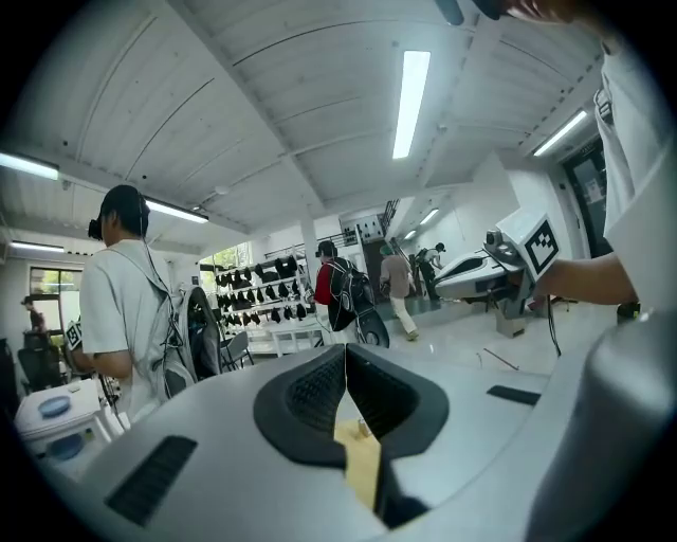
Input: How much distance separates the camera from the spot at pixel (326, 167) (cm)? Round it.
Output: 216 centimetres
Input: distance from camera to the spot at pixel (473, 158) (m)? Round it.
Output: 2.08 metres
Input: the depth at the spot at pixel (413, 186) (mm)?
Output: 2906 millimetres
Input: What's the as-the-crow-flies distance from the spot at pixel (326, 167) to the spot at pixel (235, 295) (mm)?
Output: 2896 millimetres
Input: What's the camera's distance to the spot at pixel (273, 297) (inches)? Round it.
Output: 107 inches
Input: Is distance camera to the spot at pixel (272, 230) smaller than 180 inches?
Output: yes
